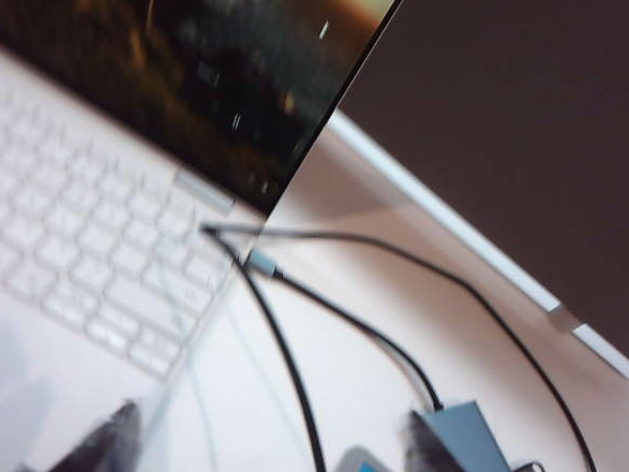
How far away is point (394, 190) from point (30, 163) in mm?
285

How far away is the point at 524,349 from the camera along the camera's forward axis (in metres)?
0.388

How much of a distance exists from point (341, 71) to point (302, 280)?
0.440 feet

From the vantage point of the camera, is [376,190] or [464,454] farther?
[376,190]

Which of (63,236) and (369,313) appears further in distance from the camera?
(369,313)

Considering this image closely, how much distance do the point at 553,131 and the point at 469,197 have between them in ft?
0.271

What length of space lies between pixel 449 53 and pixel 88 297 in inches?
11.42

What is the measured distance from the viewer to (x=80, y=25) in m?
0.296

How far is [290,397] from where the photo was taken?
269 millimetres

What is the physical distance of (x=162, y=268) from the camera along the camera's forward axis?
0.270 metres

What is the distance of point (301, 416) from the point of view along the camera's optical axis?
10.43 inches

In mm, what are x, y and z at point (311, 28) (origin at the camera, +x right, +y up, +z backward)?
(-2, 121, -284)

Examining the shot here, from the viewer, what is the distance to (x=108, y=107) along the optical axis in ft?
1.026

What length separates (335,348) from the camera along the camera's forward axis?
0.303m

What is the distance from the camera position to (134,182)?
296mm

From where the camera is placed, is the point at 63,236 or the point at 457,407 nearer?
the point at 63,236

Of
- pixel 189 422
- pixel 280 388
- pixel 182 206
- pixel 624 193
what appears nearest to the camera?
pixel 189 422

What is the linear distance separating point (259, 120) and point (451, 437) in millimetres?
221

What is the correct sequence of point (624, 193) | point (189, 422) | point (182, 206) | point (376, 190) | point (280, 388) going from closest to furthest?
point (189, 422), point (280, 388), point (182, 206), point (624, 193), point (376, 190)

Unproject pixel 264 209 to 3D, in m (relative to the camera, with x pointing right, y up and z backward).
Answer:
(-0.034, 0.018, -0.327)

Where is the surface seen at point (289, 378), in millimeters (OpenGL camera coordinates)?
(-14, -80, -276)

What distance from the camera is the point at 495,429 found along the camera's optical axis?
32.3 cm

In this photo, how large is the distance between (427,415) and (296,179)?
0.195m
